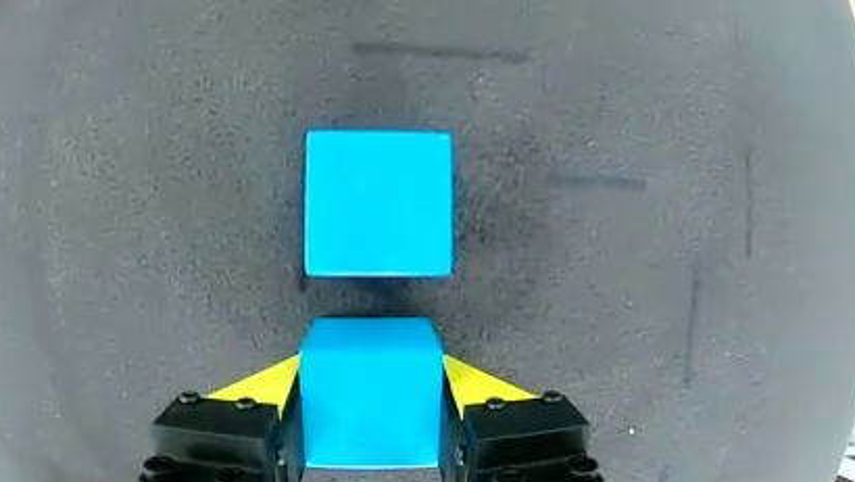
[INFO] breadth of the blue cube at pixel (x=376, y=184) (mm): 29
